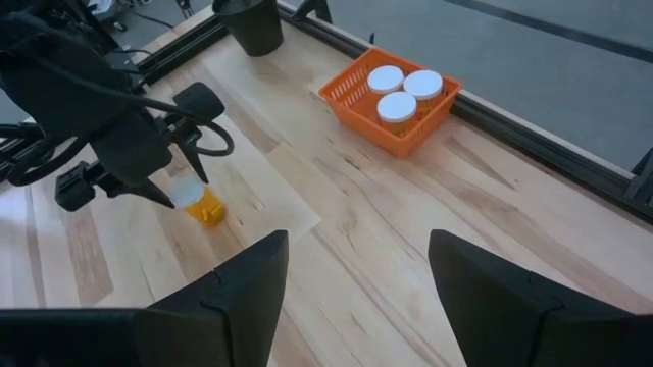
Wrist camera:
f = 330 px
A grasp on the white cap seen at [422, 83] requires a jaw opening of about 0.045 m.
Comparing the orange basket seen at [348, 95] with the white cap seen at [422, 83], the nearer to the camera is the white cap.
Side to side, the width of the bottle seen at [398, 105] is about 0.047 m.
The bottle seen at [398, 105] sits 0.385 m from the camera.
